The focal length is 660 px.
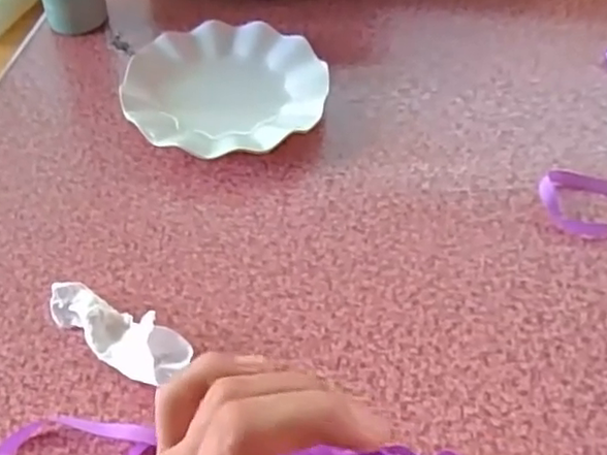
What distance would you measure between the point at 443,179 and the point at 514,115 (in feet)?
0.334

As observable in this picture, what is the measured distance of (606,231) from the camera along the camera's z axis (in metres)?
0.529

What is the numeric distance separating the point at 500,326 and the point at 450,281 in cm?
4.3

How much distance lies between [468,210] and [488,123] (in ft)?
0.334

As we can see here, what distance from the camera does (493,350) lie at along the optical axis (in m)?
0.462

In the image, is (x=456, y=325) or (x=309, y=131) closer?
(x=456, y=325)

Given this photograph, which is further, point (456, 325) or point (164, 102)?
point (164, 102)

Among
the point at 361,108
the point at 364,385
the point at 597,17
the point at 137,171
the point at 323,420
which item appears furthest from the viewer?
the point at 597,17

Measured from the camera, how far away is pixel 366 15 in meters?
0.695

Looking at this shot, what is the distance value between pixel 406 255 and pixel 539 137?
0.172 meters

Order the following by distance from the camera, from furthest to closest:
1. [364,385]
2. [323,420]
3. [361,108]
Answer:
[361,108] > [364,385] > [323,420]

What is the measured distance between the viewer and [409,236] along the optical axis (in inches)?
20.36

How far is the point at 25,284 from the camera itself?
46.4 cm

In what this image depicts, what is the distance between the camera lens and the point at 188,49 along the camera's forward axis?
622 mm

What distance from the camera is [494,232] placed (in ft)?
1.719

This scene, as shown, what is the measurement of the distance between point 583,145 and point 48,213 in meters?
0.436

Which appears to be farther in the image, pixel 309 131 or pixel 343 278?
pixel 309 131

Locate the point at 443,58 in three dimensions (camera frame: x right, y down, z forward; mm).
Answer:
(128, -162, 656)

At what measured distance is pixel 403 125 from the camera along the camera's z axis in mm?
592

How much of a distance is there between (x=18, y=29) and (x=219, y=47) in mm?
269

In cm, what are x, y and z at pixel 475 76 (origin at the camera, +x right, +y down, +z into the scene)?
(15.2, -13.9, 63.8)

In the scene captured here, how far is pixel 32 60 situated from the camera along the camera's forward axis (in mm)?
624

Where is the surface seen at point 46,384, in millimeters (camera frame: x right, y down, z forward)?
(-169, 104, 419)
